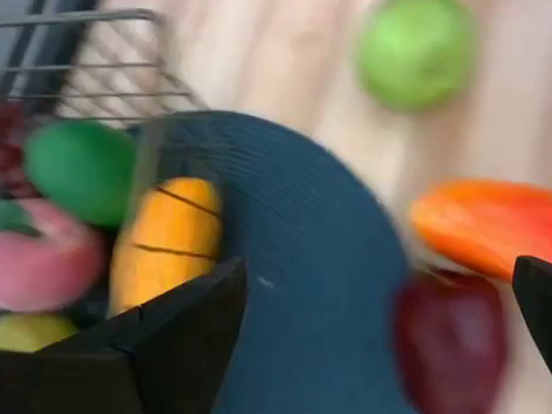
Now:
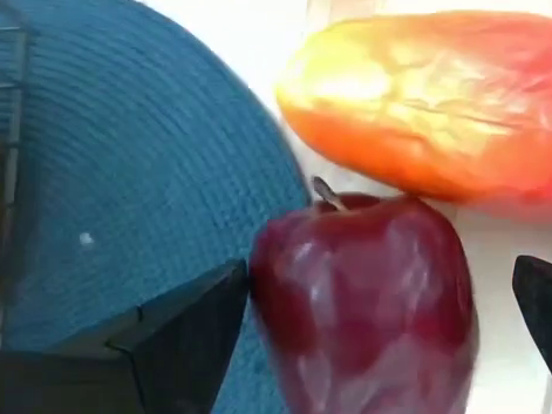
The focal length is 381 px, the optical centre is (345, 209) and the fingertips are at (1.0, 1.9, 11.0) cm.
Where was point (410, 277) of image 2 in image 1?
[481, 318]
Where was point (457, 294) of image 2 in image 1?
[504, 329]
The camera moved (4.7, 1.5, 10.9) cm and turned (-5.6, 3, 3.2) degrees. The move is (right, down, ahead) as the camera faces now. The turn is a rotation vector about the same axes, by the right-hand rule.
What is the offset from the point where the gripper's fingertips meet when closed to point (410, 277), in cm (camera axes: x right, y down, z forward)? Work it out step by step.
In image 1: (481, 318)
Lens distortion: small
Corrected for the turn = (481, 318) rotated by (5.6, -3, -3.2) degrees = (461, 270)
Parallax in x = 461 - 410 = 51 px
Pixels from centre = 461 - 345 = 116 px
Depth = (focal length × move right - pixels from centre × move ahead) / parallax = (381 × 4.7 - 116 × 10.9) / 51 = (1790.7 - 1264.4) / 51 = 526.3 / 51 = 10.3 cm
Right of the camera = (x - centre x) × depth / focal length = (410 - 345) × 10.3 / 381 = 1.8 cm
Down from the camera = (y - centre y) × depth / focal length = (277 - 209) × 10.3 / 381 = 1.8 cm
From the fingertips = (right, down, depth) - fingertips = (1.8, 1.8, 10.3) - (1.0, 1.9, 11.0) = (0.8, -0.1, -0.7) cm
Would closing now pinch that exact spot? yes
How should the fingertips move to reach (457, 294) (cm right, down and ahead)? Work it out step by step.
In image 1: (504, 329)
Lens distortion: small
Corrected for the turn = (504, 329) rotated by (5.6, -3, -3.2) degrees = (483, 279)
Parallax in x = 483 - 457 = 26 px
Pixels from centre = 483 - 345 = 138 px
Depth = (focal length × move right - pixels from centre × move ahead) / parallax = (381 × 4.7 - 138 × 10.9) / 26 = (1790.7 - 1504.2) / 26 = 286.5 / 26 = 11.0 cm
Right of the camera = (x - centre x) × depth / focal length = (457 - 345) × 11.0 / 381 = 3.2 cm
Down from the camera = (y - centre y) × depth / focal length = (294 - 209) × 11.0 / 381 = 2.5 cm
From the fingertips = (right, down, depth) - fingertips = (3.2, 2.5, 11.0) - (1.0, 1.9, 11.0) = (2.2, 0.6, 0.0) cm
Would closing now pinch that exact spot? maybe
